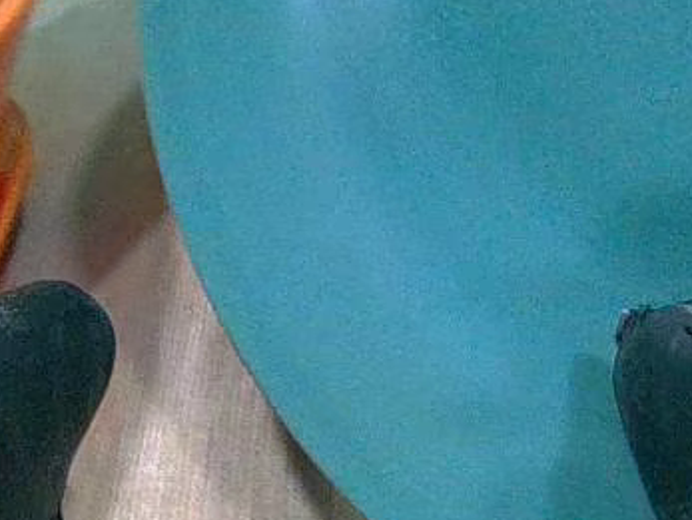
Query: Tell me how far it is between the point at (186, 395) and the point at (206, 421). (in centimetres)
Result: 0.8 centimetres.
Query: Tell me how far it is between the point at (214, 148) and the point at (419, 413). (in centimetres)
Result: 5.8 centimetres.
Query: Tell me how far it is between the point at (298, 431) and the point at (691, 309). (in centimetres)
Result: 4.8 centimetres.
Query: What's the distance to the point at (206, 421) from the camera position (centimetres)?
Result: 13.7 centimetres.
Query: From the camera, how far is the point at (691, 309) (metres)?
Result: 0.092 metres.
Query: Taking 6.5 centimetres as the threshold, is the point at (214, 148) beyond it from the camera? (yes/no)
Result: Yes.
